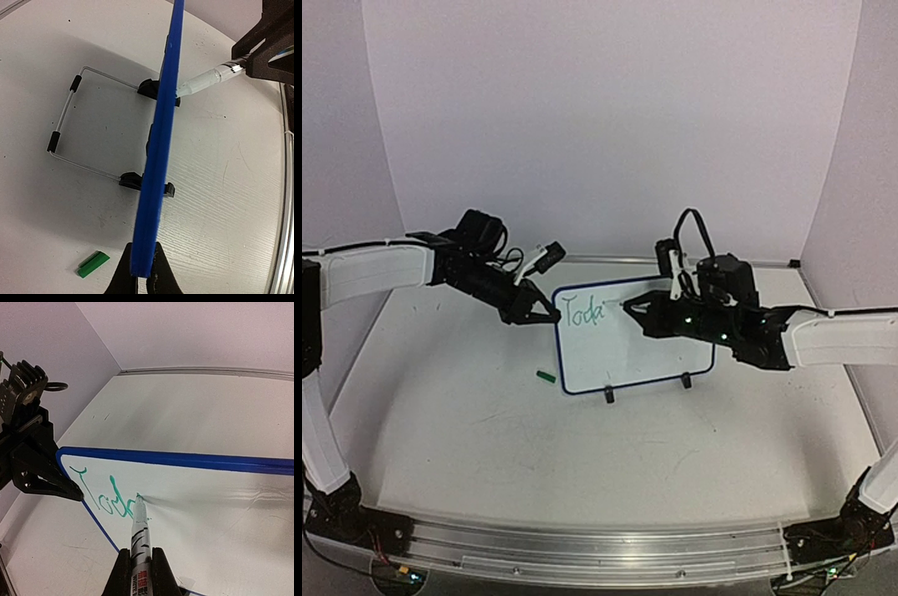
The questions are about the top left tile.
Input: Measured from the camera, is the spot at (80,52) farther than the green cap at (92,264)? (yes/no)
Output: yes
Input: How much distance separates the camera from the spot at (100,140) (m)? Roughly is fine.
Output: 0.28
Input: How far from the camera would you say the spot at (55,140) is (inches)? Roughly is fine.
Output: 10
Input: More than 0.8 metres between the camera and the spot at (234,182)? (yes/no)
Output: no
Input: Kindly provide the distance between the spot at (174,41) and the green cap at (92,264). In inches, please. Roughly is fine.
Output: 9
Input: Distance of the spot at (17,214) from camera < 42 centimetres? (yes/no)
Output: yes
